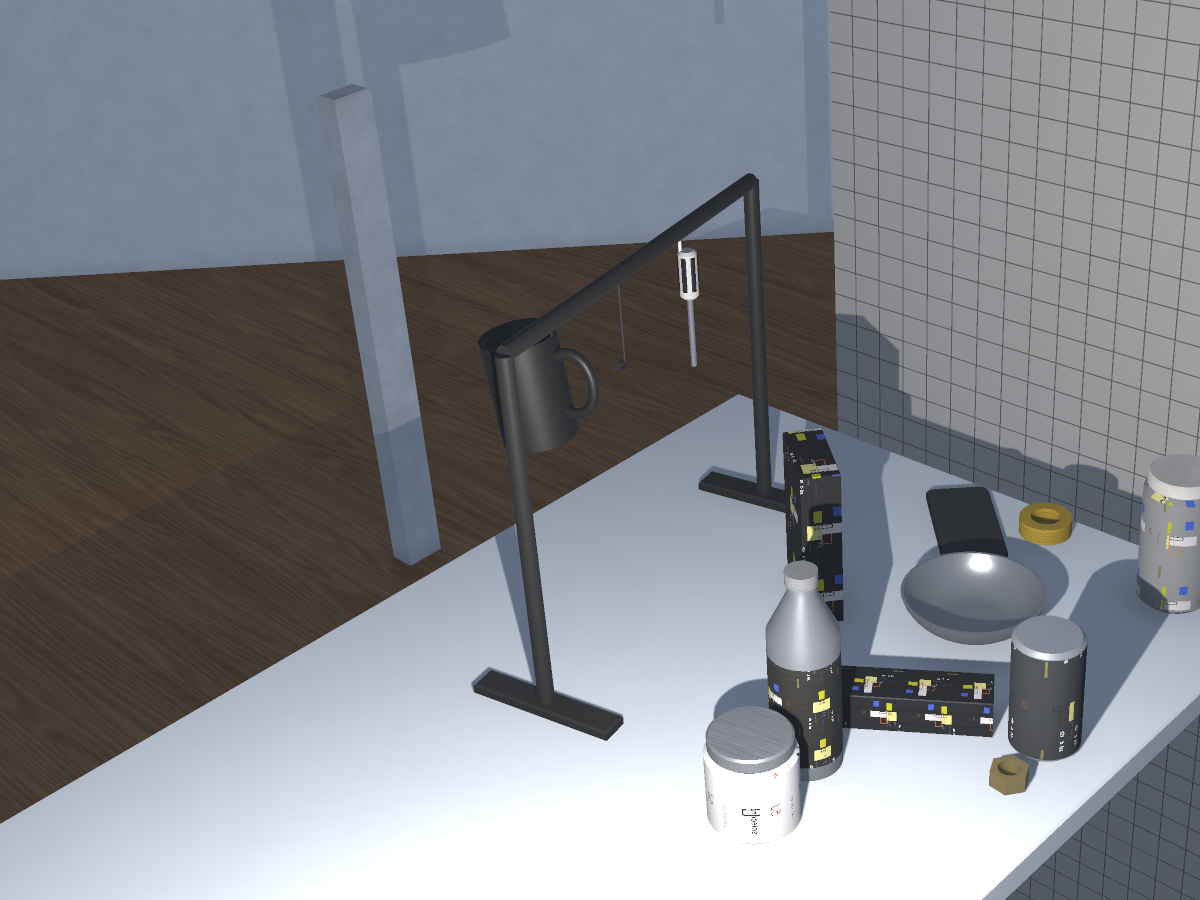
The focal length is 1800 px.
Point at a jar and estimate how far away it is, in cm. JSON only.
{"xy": [752, 775], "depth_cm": 153.7}
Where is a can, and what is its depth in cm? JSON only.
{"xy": [1047, 688], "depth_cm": 159.4}
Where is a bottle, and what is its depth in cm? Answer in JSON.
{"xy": [807, 671], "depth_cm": 158.1}
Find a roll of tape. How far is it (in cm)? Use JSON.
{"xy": [1048, 531], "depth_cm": 193.2}
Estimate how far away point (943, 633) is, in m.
1.768
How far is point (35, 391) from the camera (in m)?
4.404
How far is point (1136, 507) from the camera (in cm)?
218.0
